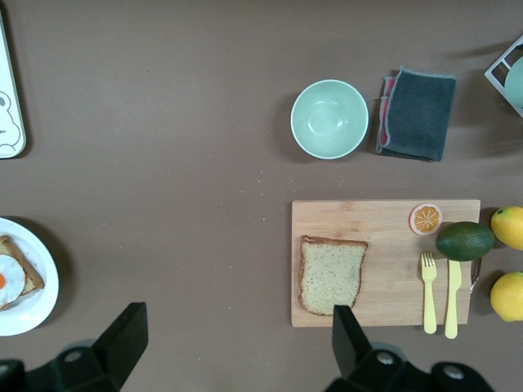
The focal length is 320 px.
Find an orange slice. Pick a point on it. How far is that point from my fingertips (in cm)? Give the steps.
Where the fingertips would meet: at (242, 312), depth ≈ 16.4 cm
Orange slice: at (426, 218), depth ≈ 54.5 cm
Ahead = object depth - fingertip depth = 54.5 - 16.4 = 38.1 cm
Right of the fingertips ≈ 29.3 cm
Down from the fingertips ≈ -2.3 cm
Total distance = √(ahead² + right² + down²) = √(38.1² + 29.3² + (-2.3)²) = 48.1 cm
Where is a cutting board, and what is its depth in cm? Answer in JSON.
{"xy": [389, 300], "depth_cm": 57.8}
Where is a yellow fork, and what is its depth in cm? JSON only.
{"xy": [429, 273], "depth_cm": 55.6}
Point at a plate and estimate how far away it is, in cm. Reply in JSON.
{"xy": [26, 314], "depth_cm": 57.5}
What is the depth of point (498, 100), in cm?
53.0
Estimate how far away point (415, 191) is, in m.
0.556
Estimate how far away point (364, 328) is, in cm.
60.0
